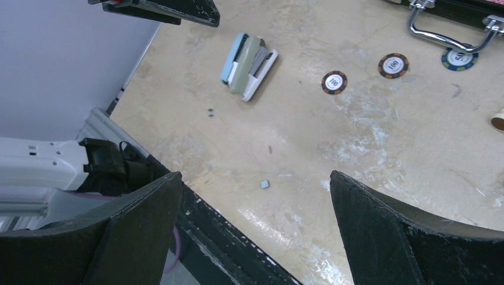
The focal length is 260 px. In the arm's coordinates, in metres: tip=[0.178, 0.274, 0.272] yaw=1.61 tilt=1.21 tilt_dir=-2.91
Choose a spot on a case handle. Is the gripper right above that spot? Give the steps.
Case handle: pixel (492, 21)
Where the gripper would land: (335, 221)
Error right in the picture ≈ 0.217 m
Error up in the picture ≈ 0.220 m
Picture right, in the arm's axes = (cos(yaw), sin(yaw)) = (cos(1.61), sin(1.61)) = (-0.039, 0.999)
Picture up, in the arm's axes = (-sin(yaw), cos(yaw)) = (-0.999, -0.039)
Move = error right × picture right + error up × picture up = 0.217 × (-0.039, 0.999) + 0.220 × (-0.999, -0.039) = (-0.228, 0.208) m
Target = tip + move = (0.178, 0.274) + (-0.228, 0.208) = (-0.050, 0.482) m
Length of the move = √((-0.228)² + 0.208²) = 0.309 m
Lined up (within 0.02 m)? 0.309 ≥ 0.02, so no
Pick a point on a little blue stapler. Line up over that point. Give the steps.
Little blue stapler: pixel (249, 62)
Where the gripper would land: (335, 221)
Error right in the picture ≈ -0.104 m
Error up in the picture ≈ 0.259 m
Picture right, in the arm's axes = (cos(yaw), sin(yaw)) = (cos(1.61), sin(1.61)) = (-0.039, 0.999)
Picture up, in the arm's axes = (-sin(yaw), cos(yaw)) = (-0.999, -0.039)
Move = error right × picture right + error up × picture up = -0.104 × (-0.039, 0.999) + 0.259 × (-0.999, -0.039) = (-0.255, -0.114) m
Target = tip + move = (0.178, 0.274) + (-0.255, -0.114) = (-0.077, 0.160) m
Length of the move = √((-0.255)² + (-0.114)²) = 0.279 m
Lined up before the move (within 0.02 m)? 0.279 ≥ 0.02, so no
